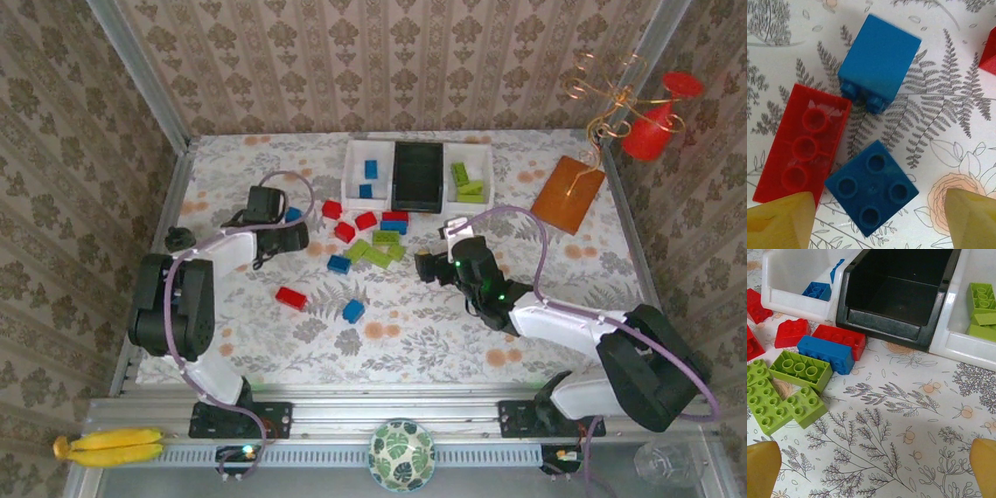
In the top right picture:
The width across the blue four-stud brick at 872,187 works out to 3.1 cm.
